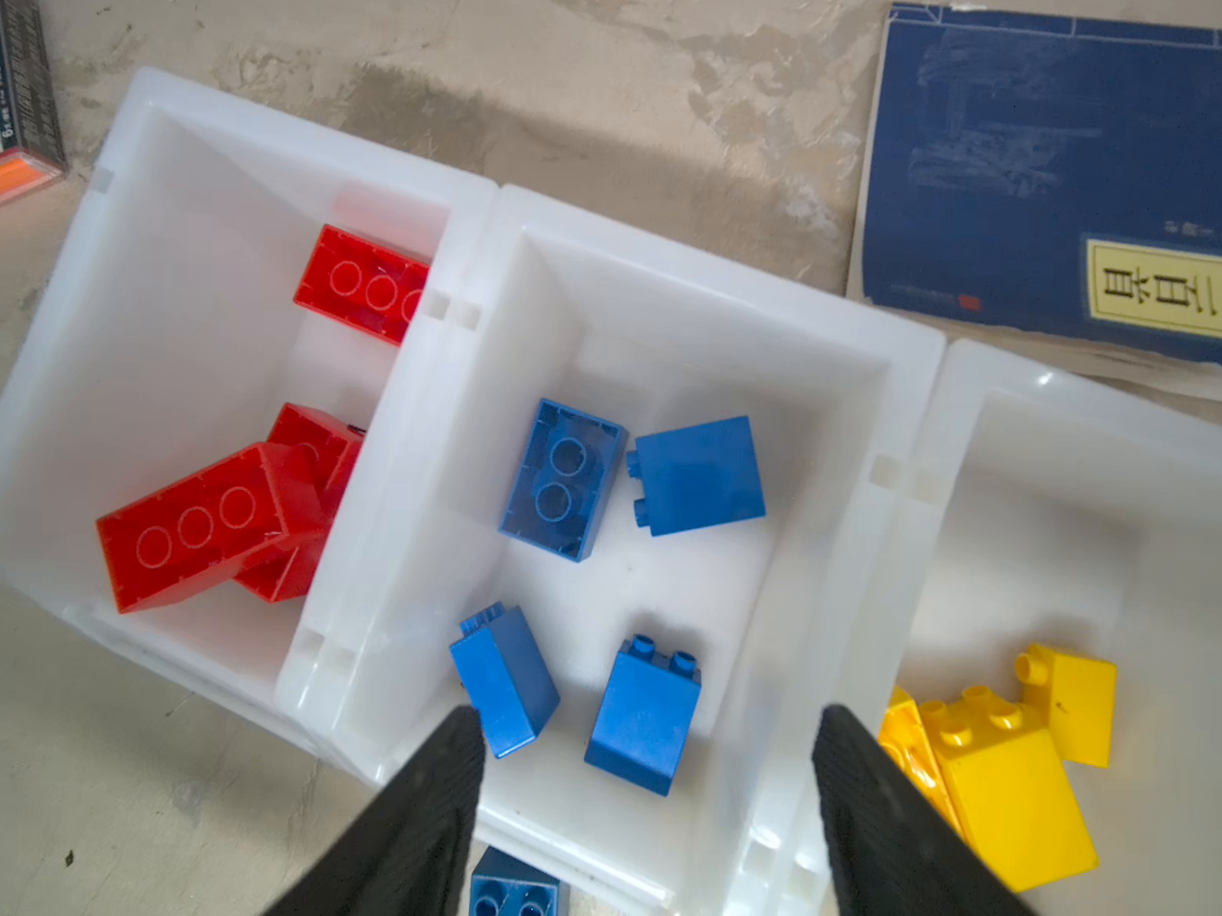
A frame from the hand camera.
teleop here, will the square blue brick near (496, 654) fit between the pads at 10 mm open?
No

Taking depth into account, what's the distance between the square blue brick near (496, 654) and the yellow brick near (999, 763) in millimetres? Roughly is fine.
~161 mm

